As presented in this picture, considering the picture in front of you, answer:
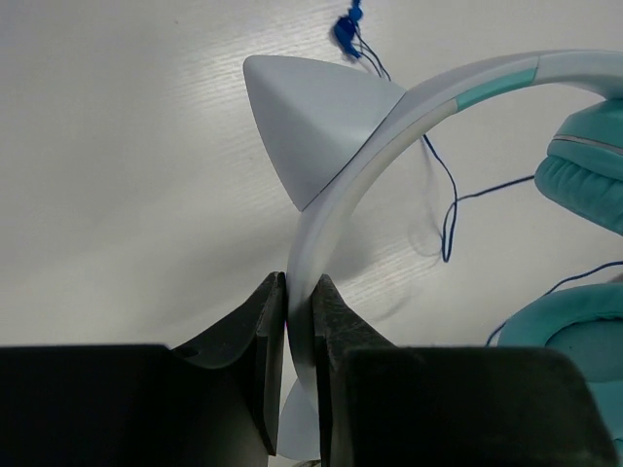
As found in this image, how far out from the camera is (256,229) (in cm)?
28.1

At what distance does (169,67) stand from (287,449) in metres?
0.239

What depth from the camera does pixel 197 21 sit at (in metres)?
0.252

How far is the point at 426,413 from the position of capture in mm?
30

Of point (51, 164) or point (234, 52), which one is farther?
point (234, 52)

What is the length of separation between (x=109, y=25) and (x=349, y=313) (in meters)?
0.249

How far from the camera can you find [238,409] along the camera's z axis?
0.061 meters

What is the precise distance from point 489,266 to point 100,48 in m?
0.345

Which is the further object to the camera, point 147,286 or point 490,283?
point 490,283

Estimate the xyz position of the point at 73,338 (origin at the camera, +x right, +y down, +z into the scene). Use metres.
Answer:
(-0.161, 0.067, 0.253)

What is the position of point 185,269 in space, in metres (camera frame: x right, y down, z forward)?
(-0.091, 0.021, 0.269)

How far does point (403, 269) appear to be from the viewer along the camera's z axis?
1.052 feet

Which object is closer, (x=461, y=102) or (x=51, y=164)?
(x=461, y=102)

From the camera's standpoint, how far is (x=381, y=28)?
0.952 ft

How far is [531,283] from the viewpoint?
14.29 inches

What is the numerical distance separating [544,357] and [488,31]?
0.362 meters

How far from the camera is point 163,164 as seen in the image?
256 mm

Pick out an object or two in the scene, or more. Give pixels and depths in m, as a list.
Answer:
- white headband [336,205]: 0.112 m
